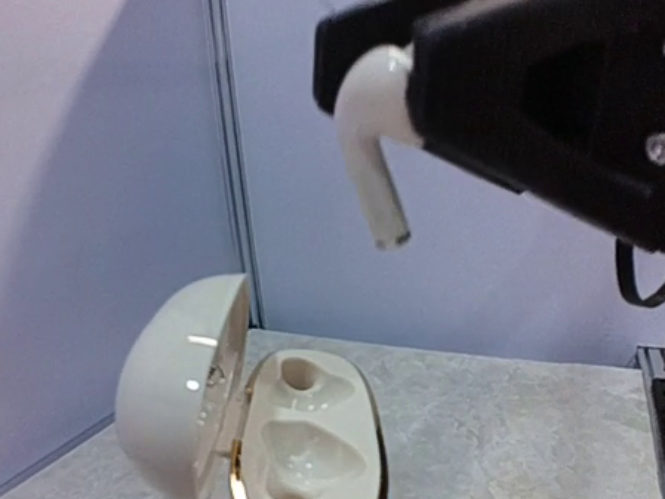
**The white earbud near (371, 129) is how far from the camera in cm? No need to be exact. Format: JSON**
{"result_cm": 7}

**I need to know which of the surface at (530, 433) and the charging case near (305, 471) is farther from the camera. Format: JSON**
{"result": "surface at (530, 433)"}

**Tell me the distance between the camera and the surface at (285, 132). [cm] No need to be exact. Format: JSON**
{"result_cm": 90}

